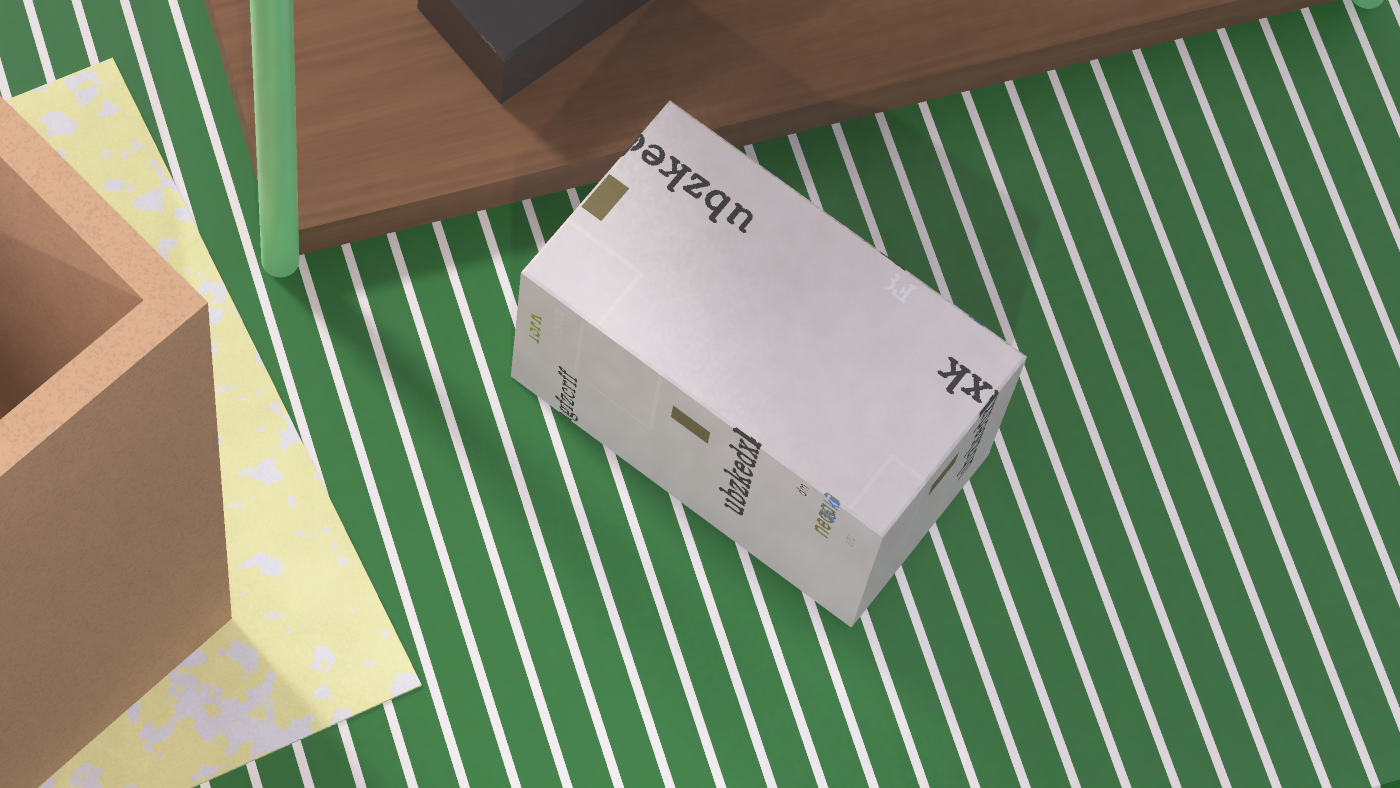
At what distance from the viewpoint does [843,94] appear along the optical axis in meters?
1.205

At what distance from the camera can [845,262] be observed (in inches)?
44.19

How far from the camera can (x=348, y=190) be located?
1.181m

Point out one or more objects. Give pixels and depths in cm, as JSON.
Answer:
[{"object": "box", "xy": [761, 362], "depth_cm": 111.0}]

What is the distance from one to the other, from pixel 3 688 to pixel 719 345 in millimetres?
210

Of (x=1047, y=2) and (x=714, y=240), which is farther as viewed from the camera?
(x=1047, y=2)

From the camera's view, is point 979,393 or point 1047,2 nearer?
point 979,393

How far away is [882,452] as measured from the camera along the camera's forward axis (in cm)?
110.3

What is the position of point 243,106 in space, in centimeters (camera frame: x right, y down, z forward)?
(-12.9, -8.1, 118.9)

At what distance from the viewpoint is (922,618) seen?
116.6 cm

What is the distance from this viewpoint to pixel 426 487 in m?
1.169

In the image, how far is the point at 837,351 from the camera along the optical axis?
1.113 metres

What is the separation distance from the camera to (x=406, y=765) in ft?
3.734

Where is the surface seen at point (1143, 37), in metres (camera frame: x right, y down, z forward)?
(0.130, -0.105, 1.231)

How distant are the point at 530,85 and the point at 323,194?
68 mm

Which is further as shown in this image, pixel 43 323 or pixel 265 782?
pixel 265 782

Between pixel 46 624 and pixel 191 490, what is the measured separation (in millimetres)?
48

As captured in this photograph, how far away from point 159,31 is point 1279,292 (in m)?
0.333
